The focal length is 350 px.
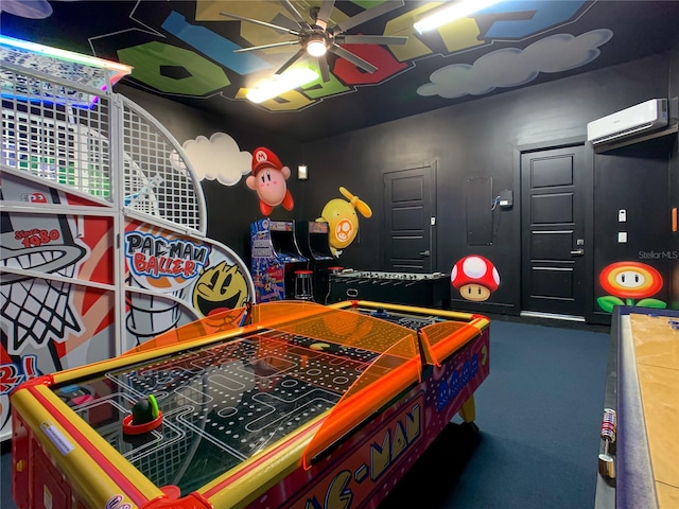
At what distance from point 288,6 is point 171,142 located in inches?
52.6

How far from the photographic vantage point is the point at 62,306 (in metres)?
1.86

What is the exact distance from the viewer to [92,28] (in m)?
3.26

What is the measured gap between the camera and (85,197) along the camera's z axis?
1941mm

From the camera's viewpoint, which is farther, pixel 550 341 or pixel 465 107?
pixel 465 107

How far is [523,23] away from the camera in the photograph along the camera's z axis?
3221mm

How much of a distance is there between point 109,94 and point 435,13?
8.75 ft

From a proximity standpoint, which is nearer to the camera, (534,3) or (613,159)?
(534,3)

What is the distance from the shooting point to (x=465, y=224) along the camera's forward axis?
4996 millimetres

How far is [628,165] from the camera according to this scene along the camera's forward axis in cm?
386

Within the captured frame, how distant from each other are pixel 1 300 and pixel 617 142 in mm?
5230

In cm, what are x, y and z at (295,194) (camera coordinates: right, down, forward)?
(-86, -117, 684)

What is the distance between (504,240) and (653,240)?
4.86 ft

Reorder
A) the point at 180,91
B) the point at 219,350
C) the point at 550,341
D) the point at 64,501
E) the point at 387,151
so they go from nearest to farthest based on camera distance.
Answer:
the point at 64,501 < the point at 219,350 < the point at 550,341 < the point at 180,91 < the point at 387,151

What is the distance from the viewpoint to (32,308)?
5.82 ft

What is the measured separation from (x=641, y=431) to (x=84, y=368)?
152cm

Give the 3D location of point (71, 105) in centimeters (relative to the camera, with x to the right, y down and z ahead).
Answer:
(-148, -82, 193)

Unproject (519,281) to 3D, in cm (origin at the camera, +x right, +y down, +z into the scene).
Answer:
(234, 35, 455)

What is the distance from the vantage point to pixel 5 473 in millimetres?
1585

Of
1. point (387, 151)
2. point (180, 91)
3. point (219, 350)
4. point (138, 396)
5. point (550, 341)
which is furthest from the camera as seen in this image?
point (387, 151)

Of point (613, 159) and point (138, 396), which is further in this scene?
point (613, 159)

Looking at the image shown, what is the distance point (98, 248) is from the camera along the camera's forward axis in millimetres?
1997

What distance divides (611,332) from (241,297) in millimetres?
2275
